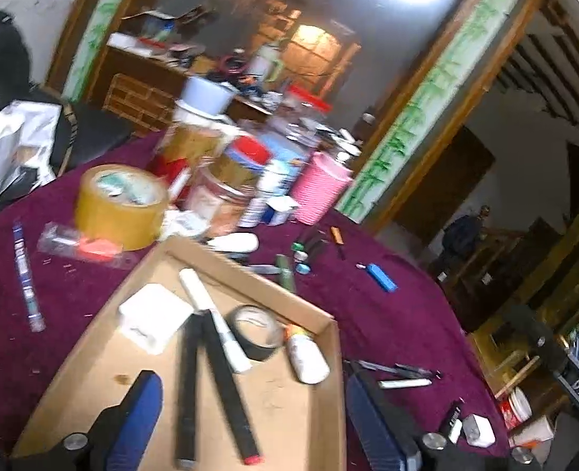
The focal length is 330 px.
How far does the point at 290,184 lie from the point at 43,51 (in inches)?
58.67

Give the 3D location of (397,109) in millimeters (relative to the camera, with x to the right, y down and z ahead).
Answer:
(462, -547, 1265)

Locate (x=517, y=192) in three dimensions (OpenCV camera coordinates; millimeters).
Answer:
(3789, -872, 4396)

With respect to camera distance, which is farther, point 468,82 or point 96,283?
point 468,82

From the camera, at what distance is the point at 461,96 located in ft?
4.14

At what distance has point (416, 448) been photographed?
0.07 metres

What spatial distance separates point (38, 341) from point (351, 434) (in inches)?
12.02

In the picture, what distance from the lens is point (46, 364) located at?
171 mm

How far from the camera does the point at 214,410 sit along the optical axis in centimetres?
22.2

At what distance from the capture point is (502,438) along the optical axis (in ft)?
1.45

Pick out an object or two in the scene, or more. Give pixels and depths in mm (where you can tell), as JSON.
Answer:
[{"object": "black tape roll", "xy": [258, 337]}, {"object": "pink cup", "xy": [318, 187], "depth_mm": 621}, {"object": "white marker", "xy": [213, 319], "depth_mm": 282}, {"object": "blue pen", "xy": [25, 277], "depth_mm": 206}, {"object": "white block", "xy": [155, 314], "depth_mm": 243}, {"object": "brown tape roll", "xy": [120, 208], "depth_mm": 293}]

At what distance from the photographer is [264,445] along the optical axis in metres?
0.22

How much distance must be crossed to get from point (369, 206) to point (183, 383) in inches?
59.04

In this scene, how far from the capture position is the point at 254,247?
44.1 cm

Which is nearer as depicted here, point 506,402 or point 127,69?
point 127,69

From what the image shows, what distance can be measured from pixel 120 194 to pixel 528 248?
413.6 cm

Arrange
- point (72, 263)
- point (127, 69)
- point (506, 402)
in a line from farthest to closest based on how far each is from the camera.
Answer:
point (506, 402) > point (127, 69) > point (72, 263)

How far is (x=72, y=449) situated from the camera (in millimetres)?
56
